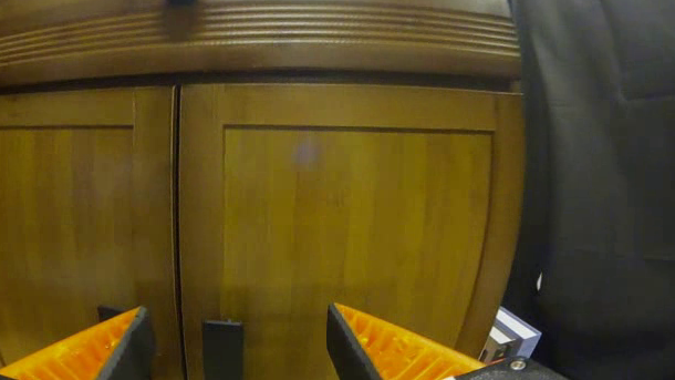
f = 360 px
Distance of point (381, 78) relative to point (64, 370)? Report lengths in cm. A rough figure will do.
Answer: 27 centimeters
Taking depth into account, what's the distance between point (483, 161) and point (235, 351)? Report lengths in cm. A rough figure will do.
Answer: 26 centimeters
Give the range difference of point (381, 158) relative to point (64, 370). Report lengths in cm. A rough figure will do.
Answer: 18 centimeters
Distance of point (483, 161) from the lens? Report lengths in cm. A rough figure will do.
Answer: 27 centimeters
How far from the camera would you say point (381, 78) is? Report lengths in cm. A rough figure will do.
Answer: 25 centimeters
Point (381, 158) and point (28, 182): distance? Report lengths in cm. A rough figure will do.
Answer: 30 centimeters
